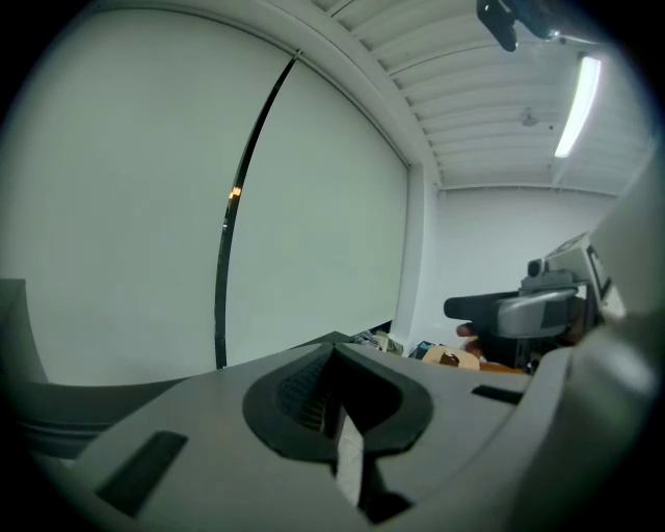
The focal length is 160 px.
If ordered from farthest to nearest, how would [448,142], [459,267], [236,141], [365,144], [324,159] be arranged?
[459,267] > [448,142] > [365,144] > [324,159] > [236,141]

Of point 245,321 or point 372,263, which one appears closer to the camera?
point 245,321

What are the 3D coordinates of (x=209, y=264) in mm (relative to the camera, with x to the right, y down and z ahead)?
(-497, -4, 545)

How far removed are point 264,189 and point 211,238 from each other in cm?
31.7

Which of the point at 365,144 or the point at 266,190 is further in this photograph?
the point at 365,144

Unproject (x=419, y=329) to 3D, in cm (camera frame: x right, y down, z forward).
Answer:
(123.6, 91.2, 196.4)

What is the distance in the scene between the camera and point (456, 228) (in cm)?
226.7

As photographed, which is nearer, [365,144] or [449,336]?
[365,144]

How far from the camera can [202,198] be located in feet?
1.616

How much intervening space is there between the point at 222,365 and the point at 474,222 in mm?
3505

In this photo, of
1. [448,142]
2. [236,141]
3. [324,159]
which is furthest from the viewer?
[448,142]

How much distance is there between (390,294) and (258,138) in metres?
1.685

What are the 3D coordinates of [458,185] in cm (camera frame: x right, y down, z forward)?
(215.9, -136.5, 207.2)

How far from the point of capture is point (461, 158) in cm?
167.0

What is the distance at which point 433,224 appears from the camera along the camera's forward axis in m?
2.074

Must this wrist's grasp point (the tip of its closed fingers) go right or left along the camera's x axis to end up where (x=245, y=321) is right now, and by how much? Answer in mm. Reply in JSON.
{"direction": "left", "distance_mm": 394}

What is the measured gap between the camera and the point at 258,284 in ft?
2.192

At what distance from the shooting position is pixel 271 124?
612 millimetres

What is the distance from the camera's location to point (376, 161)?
4.171ft

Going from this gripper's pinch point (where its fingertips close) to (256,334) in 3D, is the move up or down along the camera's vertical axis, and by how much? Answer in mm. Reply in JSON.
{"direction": "down", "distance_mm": 271}

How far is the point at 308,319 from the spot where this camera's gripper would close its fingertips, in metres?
0.821

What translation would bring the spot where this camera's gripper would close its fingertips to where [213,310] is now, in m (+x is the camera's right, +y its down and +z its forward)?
(-0.514, 0.138, 0.458)

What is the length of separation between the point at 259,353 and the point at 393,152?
2.219m

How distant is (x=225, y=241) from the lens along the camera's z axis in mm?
580

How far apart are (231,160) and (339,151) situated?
2.345 feet

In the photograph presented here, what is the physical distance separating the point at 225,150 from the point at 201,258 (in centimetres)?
47.8

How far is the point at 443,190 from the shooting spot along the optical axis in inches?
92.44
